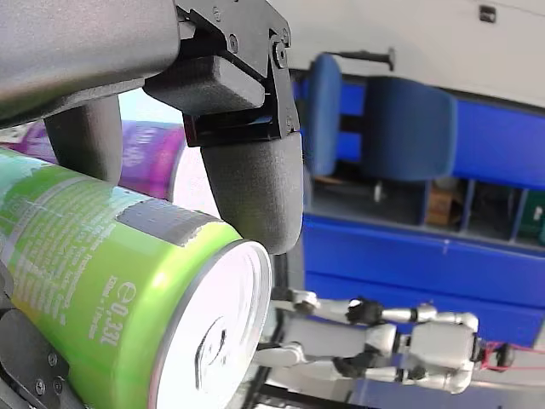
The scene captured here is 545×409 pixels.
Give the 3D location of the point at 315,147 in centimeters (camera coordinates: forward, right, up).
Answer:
(202.7, 29.5, 30.5)

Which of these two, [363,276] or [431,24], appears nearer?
[431,24]

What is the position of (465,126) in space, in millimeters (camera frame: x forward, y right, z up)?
(2425, 1080, 496)

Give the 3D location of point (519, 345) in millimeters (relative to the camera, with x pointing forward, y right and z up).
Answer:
(3190, 1847, -722)

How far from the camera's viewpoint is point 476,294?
307.9 centimetres

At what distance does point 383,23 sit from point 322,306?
1.25m

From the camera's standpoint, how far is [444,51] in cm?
224.4

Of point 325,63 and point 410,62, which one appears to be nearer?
point 325,63

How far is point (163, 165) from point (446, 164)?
2.24 meters

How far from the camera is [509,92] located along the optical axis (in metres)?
2.23

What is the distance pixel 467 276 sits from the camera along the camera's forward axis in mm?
3028

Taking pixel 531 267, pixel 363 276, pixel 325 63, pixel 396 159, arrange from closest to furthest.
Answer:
pixel 325 63, pixel 396 159, pixel 531 267, pixel 363 276

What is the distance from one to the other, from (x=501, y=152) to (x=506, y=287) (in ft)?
3.06

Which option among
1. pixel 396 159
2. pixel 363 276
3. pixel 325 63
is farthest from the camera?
pixel 363 276

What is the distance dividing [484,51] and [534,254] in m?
1.12

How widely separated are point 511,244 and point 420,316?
97.4 centimetres

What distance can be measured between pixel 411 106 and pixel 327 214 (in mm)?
1068

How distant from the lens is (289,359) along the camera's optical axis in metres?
2.31

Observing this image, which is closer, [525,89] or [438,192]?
[525,89]

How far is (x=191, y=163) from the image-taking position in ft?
0.74

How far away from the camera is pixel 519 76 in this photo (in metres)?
2.16

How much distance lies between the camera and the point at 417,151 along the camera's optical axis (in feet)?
7.30

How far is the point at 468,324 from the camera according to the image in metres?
2.12
